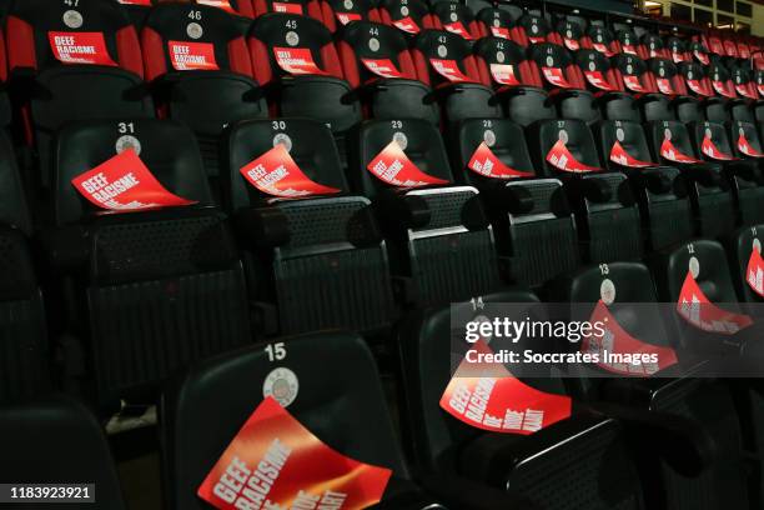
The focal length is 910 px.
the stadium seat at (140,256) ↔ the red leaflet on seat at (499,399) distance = 101 centimeters
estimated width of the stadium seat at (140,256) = 48 centimeters
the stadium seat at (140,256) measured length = 76 centimeters
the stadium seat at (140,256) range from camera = 240 centimeters
